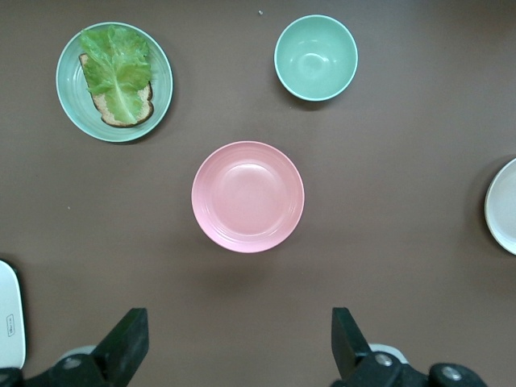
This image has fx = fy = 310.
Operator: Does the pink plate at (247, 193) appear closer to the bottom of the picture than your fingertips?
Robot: No.
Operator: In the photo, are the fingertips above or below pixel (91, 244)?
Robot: Below.
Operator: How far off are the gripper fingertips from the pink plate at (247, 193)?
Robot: 41.6 centimeters.
